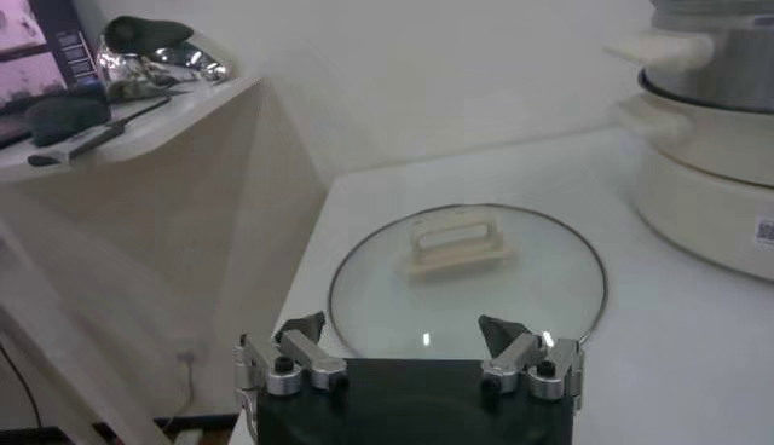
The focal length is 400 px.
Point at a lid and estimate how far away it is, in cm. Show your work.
Location: (457, 263)
Endpoints: (333, 281), (605, 281)
Apparent size = 605 − 333 = 272 px
Actual size ≈ 27.8 cm
Distance = focal length × actual size ÷ apparent size = 400 × 27.8 ÷ 272 = 40.9 cm
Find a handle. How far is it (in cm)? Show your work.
Location: (670, 51)
Endpoints: (605, 47), (712, 54)
Apparent size = √((712 − 605)² + (54 − 47)²) = 107 px
Actual size ≈ 8.0 cm
Distance = focal length × actual size ÷ apparent size = 400 × 8.0 ÷ 107 = 29.9 cm
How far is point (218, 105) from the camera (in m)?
0.498
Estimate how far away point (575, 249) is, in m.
0.414
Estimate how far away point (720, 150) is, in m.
0.309
